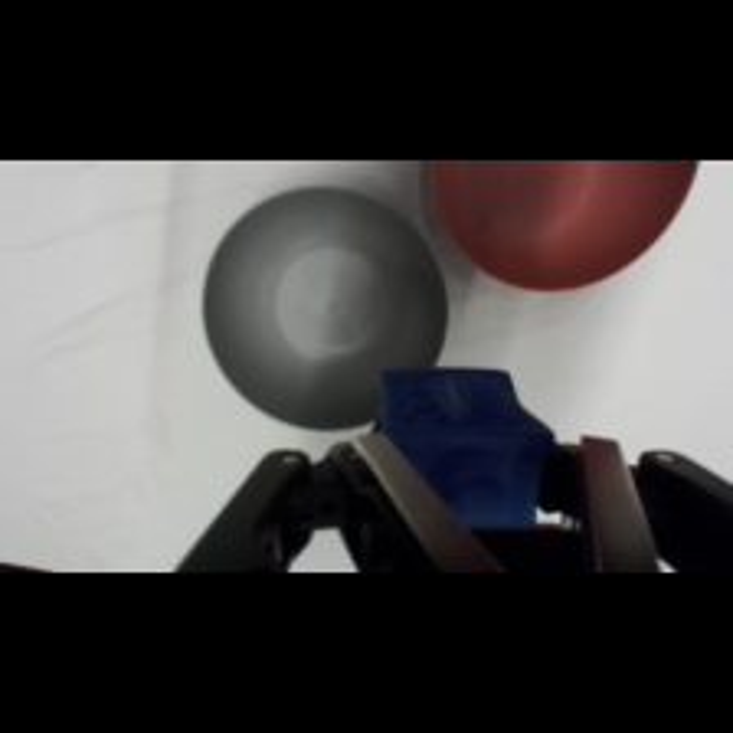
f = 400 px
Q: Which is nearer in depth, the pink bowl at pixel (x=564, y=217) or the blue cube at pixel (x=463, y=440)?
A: The blue cube.
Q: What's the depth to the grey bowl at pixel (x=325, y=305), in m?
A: 0.338 m.
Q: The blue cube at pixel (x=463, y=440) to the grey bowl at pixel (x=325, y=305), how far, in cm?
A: 23.7 cm.
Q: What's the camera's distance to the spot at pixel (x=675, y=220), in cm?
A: 32.6 cm.
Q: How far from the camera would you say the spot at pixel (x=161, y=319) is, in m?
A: 0.344 m.
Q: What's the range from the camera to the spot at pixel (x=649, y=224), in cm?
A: 28.2 cm.
